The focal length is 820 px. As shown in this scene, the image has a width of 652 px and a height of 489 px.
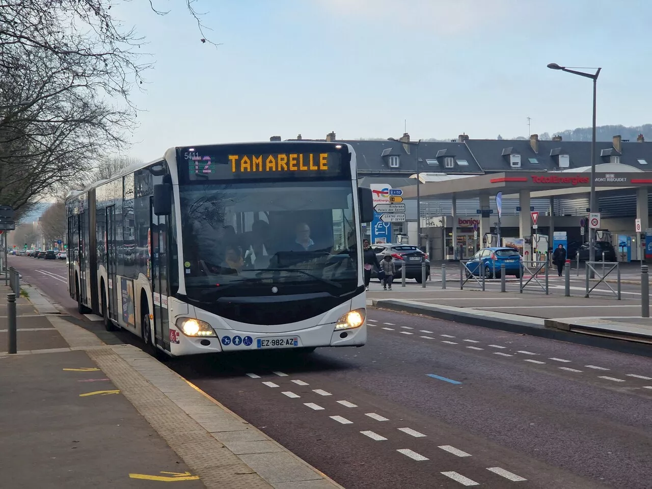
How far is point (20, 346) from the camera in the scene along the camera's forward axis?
44.6ft

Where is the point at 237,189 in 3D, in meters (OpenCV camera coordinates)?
(-1.12, -0.70, 10.37)

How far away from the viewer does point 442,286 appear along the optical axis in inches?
1156

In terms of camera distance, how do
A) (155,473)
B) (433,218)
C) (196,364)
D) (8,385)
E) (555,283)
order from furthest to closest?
(433,218) > (555,283) > (196,364) > (8,385) > (155,473)

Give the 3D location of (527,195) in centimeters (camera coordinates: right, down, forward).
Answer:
(1312, -317, 5309)

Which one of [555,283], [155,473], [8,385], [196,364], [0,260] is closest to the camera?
[155,473]

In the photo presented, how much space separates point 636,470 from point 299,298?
521 cm

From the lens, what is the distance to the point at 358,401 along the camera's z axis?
8.70m

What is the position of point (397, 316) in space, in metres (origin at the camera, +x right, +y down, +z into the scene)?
(1.74, 1.74, 19.81)

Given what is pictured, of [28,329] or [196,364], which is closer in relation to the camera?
[196,364]

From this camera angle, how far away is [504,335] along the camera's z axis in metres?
15.3

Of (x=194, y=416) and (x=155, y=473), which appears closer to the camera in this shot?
(x=155, y=473)

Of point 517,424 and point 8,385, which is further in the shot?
point 8,385

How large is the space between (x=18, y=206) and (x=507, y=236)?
41.5m

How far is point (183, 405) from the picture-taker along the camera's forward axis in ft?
25.7

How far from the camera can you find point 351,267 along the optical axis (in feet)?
34.6

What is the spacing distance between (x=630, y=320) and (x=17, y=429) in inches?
486

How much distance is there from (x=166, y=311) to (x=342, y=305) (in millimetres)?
2275

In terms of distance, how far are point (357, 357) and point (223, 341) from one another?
281cm

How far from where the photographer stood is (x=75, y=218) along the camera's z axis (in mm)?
21016

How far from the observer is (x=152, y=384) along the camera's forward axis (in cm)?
904

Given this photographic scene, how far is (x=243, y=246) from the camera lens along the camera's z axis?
10.2 m

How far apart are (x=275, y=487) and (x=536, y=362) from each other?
24.3 ft
